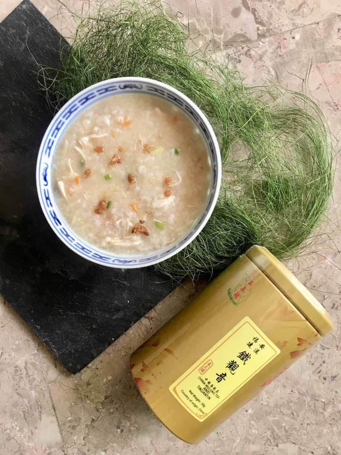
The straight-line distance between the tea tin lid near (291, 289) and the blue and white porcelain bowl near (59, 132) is 0.17 m.
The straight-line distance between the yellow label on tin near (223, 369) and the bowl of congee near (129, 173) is 0.13 m.
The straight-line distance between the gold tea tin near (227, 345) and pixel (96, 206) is 0.12 m.
